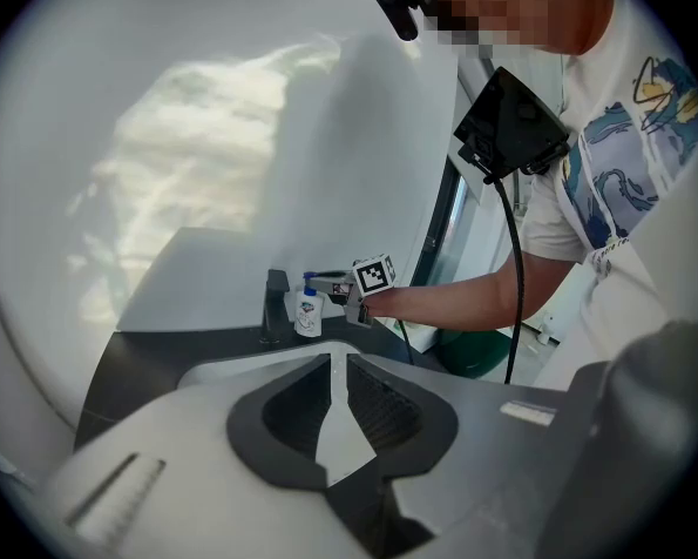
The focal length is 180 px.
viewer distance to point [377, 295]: 38.8 centimeters
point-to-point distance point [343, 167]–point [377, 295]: 34.9 centimeters
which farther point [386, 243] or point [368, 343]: Point [386, 243]
